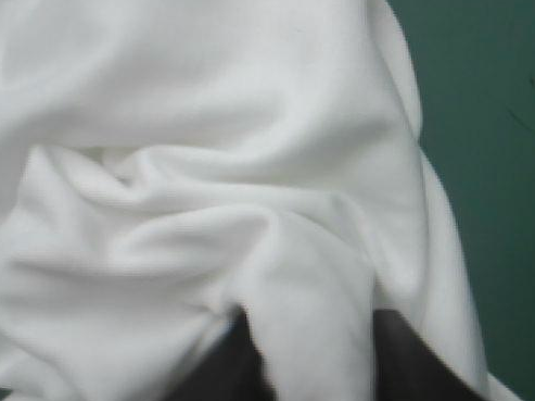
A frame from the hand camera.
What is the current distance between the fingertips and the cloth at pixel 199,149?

5.3 cm.

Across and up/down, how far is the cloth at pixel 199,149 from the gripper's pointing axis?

Left 2.8 cm, then up 4.1 cm.

